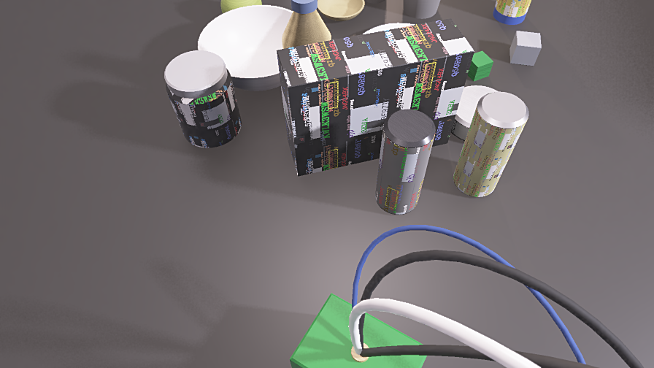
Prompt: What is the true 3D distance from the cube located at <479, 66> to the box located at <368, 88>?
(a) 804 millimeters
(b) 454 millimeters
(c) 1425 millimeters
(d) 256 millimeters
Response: d

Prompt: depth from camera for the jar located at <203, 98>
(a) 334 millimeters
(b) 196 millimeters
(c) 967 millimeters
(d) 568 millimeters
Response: d

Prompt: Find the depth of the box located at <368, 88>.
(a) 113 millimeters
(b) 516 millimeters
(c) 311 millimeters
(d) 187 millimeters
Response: b

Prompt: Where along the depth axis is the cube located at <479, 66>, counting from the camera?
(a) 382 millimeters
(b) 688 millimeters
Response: b

